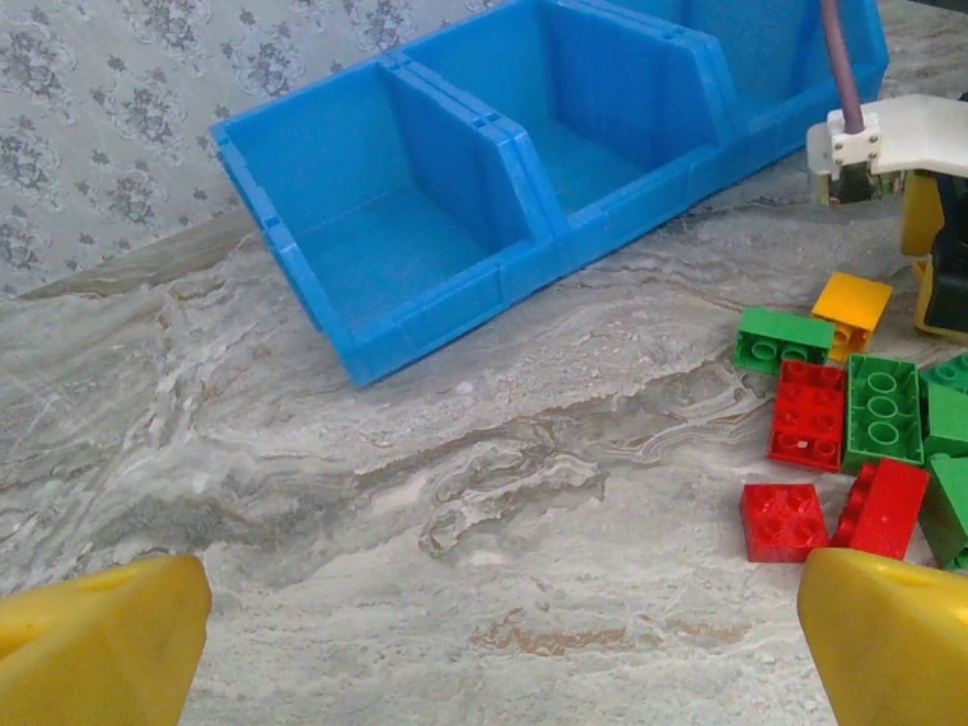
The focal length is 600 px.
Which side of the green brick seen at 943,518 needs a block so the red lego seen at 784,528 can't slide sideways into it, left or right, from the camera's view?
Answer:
left
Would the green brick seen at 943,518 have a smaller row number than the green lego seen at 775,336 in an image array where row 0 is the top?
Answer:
no
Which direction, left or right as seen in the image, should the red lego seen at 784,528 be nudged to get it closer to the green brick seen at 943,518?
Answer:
right
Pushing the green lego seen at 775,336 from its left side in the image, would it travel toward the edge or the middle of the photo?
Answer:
the edge
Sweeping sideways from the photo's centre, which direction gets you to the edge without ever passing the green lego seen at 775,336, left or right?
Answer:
left
